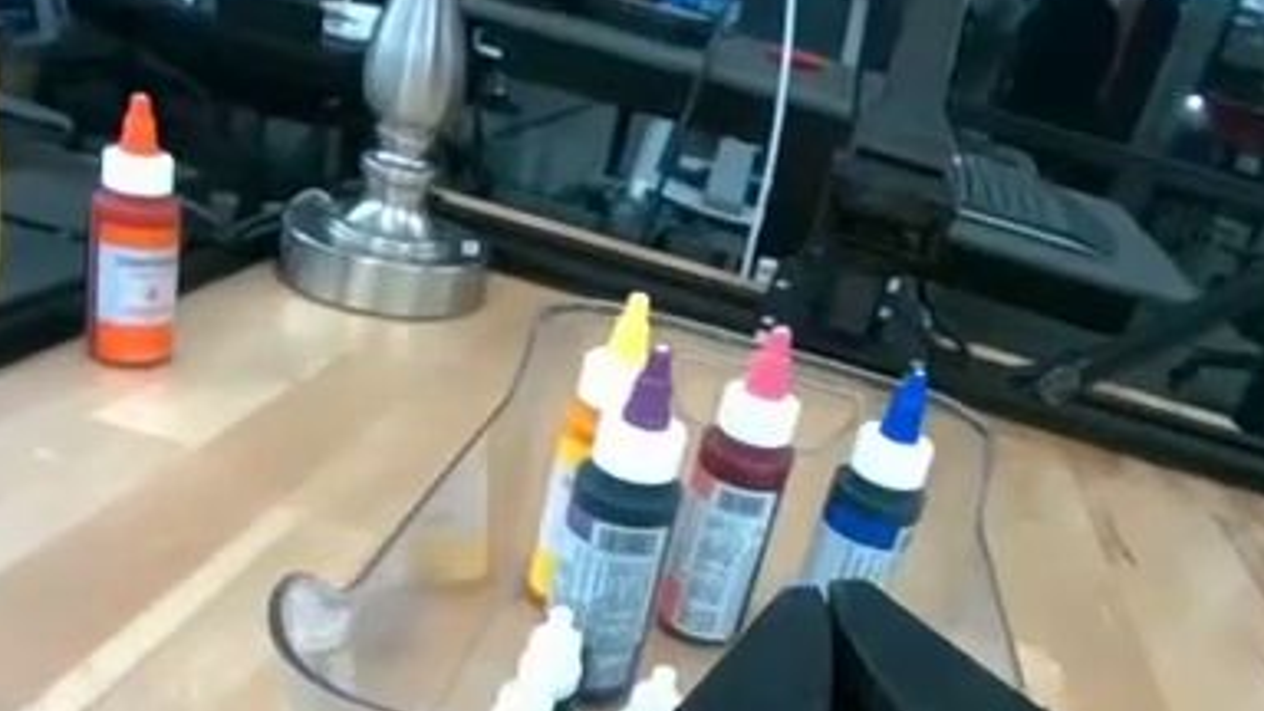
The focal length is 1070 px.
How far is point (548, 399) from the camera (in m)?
0.579
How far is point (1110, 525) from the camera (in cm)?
62.9
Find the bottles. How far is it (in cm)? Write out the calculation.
Pixel: (742, 485)
Opposite edges: (690, 639), (784, 327)
Size in pixels = sqrt((784 - 690)^2 + (639 - 327)^2) = 326 px
Real size ≈ 12.3 cm
Distance from the camera = focal length * real size / size in pixels = 1070 * 12.3 / 326 = 40.4 cm
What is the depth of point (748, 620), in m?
0.441
